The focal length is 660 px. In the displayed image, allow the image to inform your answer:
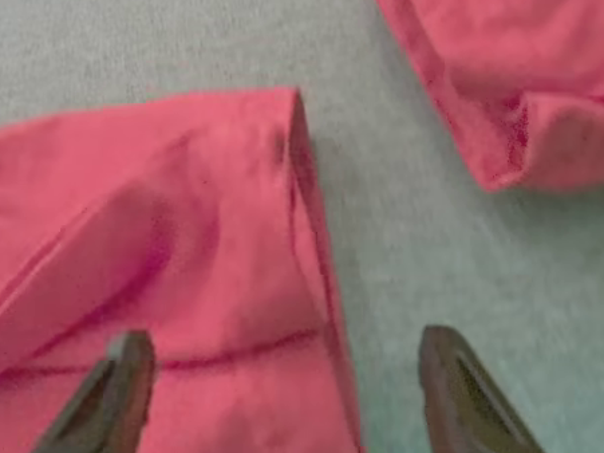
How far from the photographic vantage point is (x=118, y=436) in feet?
0.279

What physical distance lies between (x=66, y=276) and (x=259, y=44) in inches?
4.46

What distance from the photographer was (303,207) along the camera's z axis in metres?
0.136

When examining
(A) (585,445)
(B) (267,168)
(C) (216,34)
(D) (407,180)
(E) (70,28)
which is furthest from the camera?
(E) (70,28)

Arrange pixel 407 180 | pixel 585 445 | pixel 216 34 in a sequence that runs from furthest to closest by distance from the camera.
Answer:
pixel 216 34 → pixel 407 180 → pixel 585 445

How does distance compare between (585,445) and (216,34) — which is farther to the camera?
(216,34)

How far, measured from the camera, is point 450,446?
0.270 ft

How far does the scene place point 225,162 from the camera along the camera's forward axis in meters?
0.146

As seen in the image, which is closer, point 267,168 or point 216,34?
point 267,168

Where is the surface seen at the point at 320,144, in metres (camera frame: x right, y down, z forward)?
(0.005, -0.022, 0.181)

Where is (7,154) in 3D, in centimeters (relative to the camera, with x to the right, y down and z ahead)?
(-7.5, -1.8, 16.8)

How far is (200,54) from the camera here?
0.218 meters

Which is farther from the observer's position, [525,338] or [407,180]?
[407,180]

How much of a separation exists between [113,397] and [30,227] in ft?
0.249

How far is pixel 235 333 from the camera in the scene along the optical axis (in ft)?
0.428

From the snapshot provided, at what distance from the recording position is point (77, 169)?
0.534 ft

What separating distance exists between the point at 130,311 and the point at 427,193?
76 mm

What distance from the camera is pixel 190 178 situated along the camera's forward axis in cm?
14.6

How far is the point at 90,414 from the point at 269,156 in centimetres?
7.5

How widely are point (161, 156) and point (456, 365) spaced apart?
8.3 cm

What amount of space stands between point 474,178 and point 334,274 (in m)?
0.038

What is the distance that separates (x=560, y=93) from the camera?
132mm

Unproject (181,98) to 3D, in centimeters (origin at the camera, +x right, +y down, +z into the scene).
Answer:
(-3.1, -3.2, 17.1)
